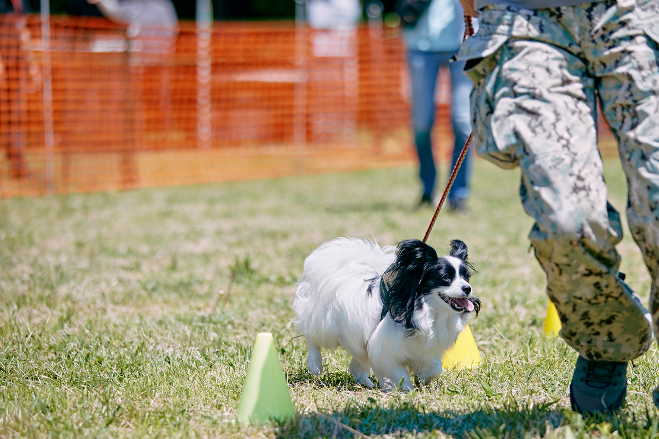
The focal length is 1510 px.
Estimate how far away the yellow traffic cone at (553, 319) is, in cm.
672.3
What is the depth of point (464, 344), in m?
5.980
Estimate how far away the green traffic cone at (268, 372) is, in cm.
480.1
